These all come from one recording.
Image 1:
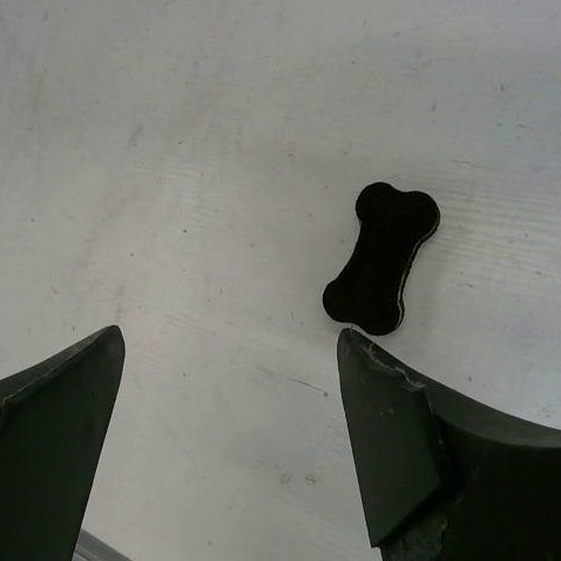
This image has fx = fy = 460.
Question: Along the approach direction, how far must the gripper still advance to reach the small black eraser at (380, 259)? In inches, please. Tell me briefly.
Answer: 2.7 in.

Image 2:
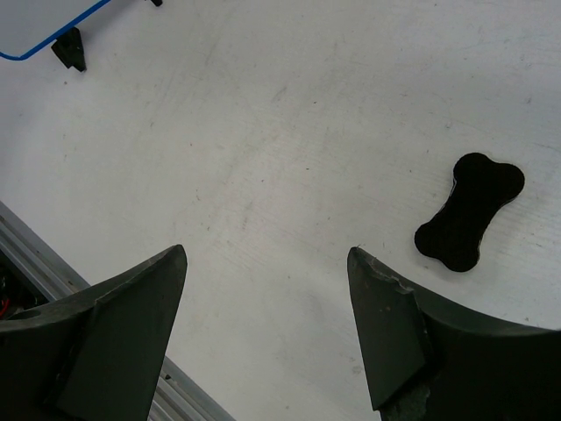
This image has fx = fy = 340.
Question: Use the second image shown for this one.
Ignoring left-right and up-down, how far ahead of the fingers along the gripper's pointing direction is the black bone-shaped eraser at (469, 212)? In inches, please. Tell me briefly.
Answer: 2.1 in.

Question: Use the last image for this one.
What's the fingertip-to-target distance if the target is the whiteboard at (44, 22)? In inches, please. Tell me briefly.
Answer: Around 17.6 in to the whiteboard at (44, 22).

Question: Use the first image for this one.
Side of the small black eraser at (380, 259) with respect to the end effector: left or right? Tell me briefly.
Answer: From what I can see, right.

